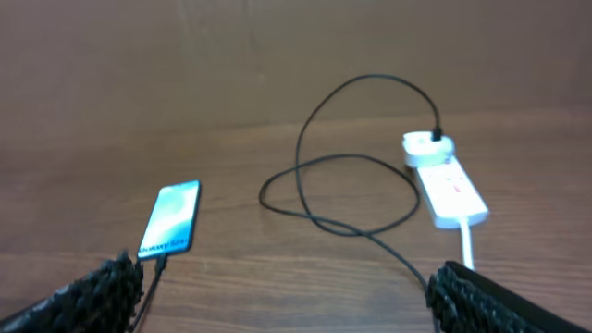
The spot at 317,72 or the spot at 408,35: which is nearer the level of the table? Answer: the spot at 317,72
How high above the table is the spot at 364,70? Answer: 10.4 cm
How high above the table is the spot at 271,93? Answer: 7.2 cm
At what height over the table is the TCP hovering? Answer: 23.3 cm
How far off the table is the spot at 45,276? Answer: 0.0 cm
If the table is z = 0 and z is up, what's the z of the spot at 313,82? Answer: 8.9 cm
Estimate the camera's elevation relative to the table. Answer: 31.5 cm
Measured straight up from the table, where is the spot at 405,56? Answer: 12.3 cm
